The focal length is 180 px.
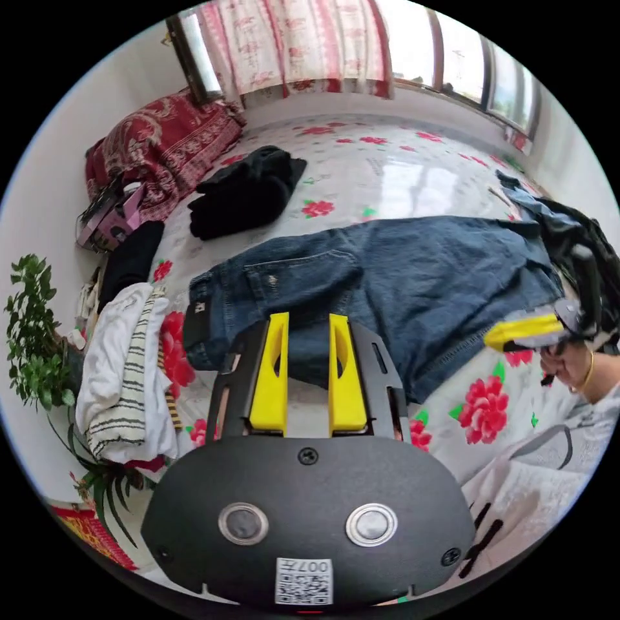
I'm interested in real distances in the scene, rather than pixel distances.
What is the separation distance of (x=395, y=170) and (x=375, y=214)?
359mm

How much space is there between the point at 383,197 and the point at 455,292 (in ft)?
1.211

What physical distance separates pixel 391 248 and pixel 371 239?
50 millimetres

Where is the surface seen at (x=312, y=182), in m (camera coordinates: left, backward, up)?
(-0.001, -0.554, 0.482)

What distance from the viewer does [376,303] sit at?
0.330 metres

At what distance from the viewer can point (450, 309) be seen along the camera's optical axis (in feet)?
0.999

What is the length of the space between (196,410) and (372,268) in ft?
1.572

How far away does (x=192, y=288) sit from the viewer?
1.054 ft

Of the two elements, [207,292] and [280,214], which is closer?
[207,292]

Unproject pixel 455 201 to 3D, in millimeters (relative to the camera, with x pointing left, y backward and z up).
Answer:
(-523, -454, 417)

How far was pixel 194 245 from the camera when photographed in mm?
497

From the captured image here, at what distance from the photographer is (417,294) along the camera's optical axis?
13.19 inches

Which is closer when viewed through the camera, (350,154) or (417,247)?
(417,247)

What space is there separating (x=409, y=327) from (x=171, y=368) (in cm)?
52.6

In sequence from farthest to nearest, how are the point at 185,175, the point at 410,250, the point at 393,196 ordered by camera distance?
the point at 185,175 → the point at 393,196 → the point at 410,250

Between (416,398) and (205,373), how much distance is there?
1.345 feet

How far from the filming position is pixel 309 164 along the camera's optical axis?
2.056 ft

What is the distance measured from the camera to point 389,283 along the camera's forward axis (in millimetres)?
350

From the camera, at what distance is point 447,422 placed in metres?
0.242

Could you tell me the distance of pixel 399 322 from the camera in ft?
1.016

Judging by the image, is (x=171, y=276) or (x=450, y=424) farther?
(x=171, y=276)

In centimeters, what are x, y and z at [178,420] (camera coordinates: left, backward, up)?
(28.5, -28.6, -22.2)

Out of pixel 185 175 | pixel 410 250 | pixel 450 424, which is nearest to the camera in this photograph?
pixel 450 424
